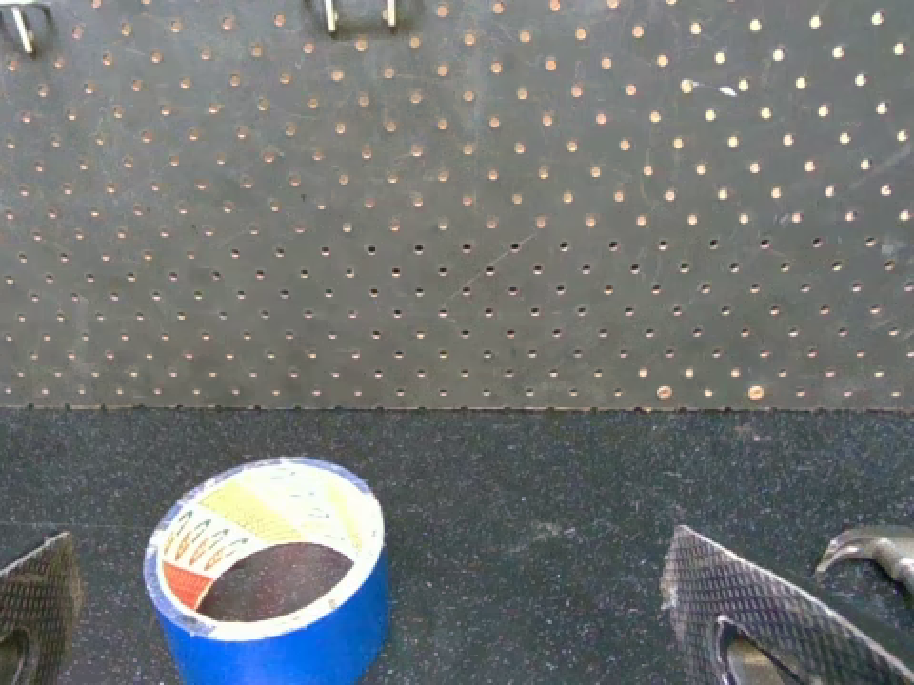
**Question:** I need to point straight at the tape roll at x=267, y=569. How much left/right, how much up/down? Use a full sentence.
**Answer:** Aligning the claw with the tape roll at x=267, y=569 in the end effector's frame takes 0.052 metres to the left and 0.154 metres down.

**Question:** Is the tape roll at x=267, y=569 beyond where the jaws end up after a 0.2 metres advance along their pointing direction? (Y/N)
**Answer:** N

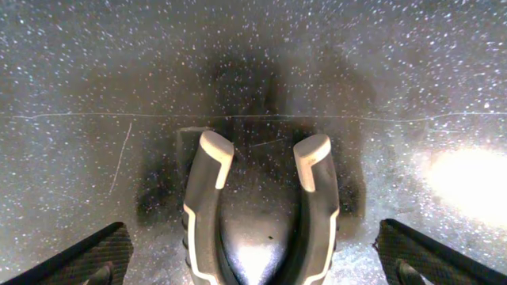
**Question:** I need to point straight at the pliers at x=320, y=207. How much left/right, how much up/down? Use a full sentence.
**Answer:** Aligning the claw with the pliers at x=320, y=207 in the end effector's frame takes 0.025 metres to the right and 0.015 metres up.

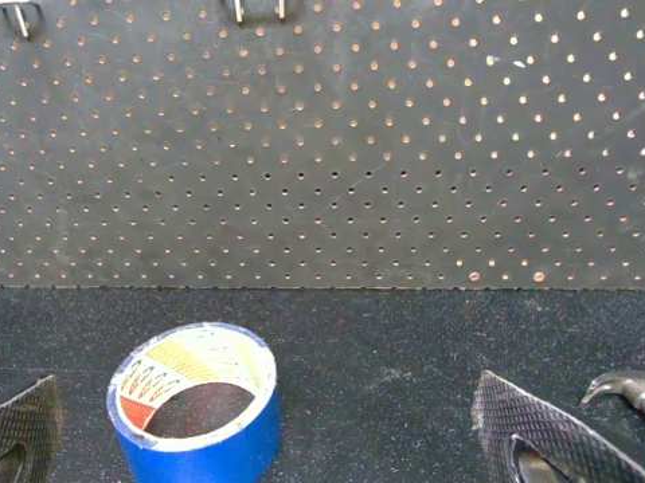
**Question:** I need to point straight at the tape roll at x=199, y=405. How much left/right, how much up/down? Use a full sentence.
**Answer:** Aligning the claw with the tape roll at x=199, y=405 in the end effector's frame takes 0.048 metres to the left and 0.154 metres down.

